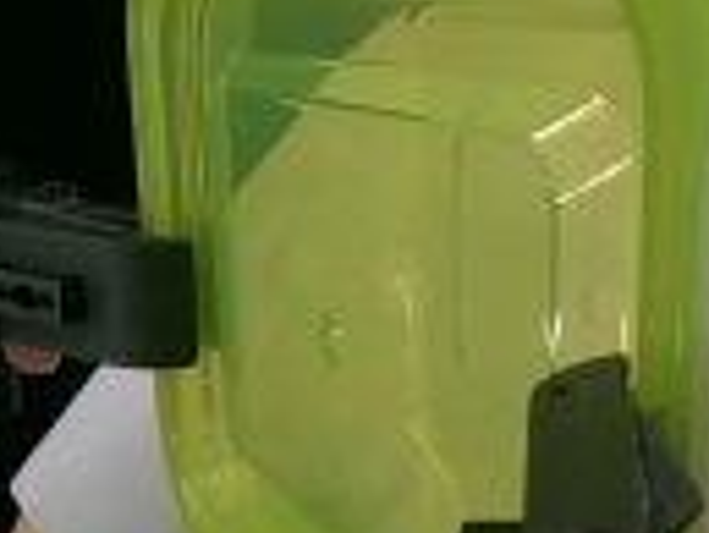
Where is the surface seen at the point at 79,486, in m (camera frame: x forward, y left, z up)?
(0.478, 0.102, -0.085)

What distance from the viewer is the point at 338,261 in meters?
0.203

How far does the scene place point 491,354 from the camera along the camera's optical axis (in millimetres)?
178

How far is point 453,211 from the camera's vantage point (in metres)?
0.179

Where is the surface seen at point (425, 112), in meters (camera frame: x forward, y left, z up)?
(0.180, -0.011, 0.022)

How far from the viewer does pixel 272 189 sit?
216 millimetres

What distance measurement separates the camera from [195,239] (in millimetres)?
239

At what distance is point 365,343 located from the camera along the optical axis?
200mm

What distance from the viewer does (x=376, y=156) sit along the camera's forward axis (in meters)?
0.191

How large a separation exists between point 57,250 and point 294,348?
5.3 cm

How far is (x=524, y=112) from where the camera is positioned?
0.540 ft

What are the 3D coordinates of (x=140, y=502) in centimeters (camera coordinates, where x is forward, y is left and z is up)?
(43.4, 7.3, -8.3)

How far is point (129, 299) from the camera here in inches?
9.35
